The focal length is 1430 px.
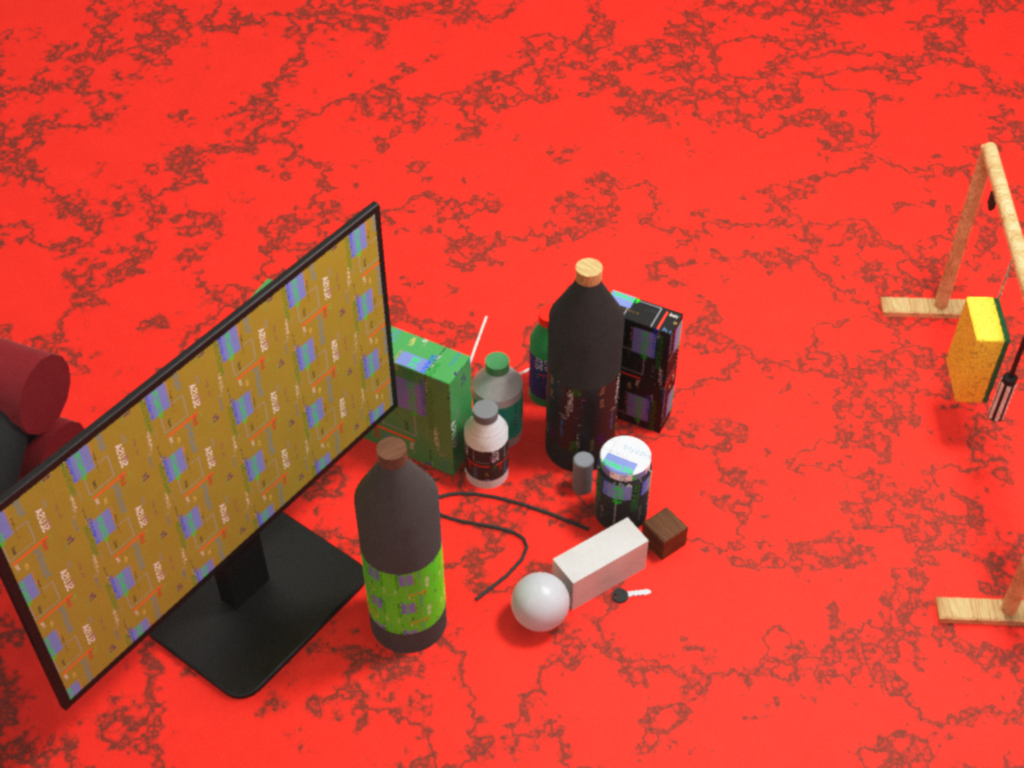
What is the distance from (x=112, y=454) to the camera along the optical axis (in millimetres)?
1314

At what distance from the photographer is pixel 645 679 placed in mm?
1599

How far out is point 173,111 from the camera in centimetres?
229.5

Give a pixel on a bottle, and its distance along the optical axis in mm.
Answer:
[401,550], 1475 mm

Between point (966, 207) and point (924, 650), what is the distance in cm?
58.4

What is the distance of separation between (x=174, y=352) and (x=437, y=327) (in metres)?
0.357

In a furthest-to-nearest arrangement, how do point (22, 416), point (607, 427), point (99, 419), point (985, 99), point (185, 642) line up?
point (985, 99) > point (607, 427) > point (185, 642) > point (22, 416) > point (99, 419)

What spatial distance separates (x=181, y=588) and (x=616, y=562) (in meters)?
0.488

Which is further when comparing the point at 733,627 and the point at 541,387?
the point at 541,387

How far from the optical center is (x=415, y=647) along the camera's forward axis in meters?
1.615

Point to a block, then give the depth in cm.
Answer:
(601, 562), 163.8 cm

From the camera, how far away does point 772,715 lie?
1568 mm

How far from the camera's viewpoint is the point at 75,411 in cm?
186.7

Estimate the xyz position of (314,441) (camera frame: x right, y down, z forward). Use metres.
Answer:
(-0.220, 0.064, 1.596)

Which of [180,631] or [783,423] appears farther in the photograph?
[783,423]

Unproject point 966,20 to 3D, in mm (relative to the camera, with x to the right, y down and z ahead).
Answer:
(782, -625, 2463)

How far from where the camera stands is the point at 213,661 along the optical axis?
1.604 metres

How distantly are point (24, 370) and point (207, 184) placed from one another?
0.747m

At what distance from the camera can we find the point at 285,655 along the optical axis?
1.609m
